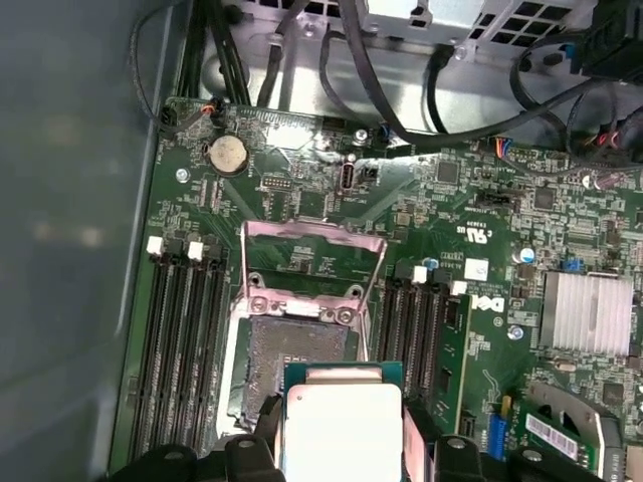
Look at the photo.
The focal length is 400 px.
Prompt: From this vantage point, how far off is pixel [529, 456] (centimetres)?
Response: 10.1 centimetres

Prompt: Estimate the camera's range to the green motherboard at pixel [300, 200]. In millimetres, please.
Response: 222 millimetres

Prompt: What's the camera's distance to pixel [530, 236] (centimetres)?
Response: 22.8 centimetres

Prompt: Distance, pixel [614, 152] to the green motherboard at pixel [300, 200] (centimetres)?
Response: 18.4 centimetres

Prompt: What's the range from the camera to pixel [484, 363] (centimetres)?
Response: 22.3 centimetres

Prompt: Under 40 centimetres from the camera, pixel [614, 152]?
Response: Yes

